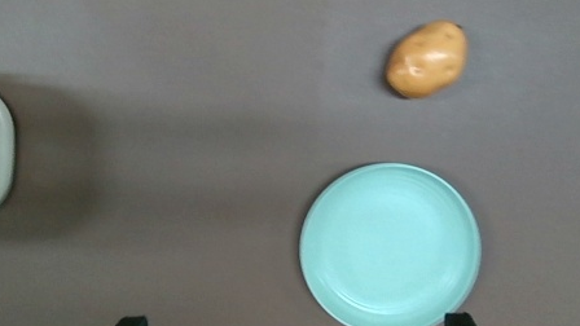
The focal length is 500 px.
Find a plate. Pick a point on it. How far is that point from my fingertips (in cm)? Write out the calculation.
Where the fingertips would meet: pixel (302, 309), depth ≈ 15.5 cm
Plate: pixel (389, 247), depth ≈ 56.8 cm
Forward = object depth − fingertip depth = 56.8 − 15.5 = 41.3 cm
Right of the fingertips ≈ 7.3 cm
Down from the fingertips ≈ 7.2 cm
Total distance = √(forward² + right² + down²) = √(41.3² + 7.3² + 7.2²) = 42.6 cm
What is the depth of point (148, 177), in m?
0.57
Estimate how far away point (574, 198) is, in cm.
57.3
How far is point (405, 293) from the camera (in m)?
0.57
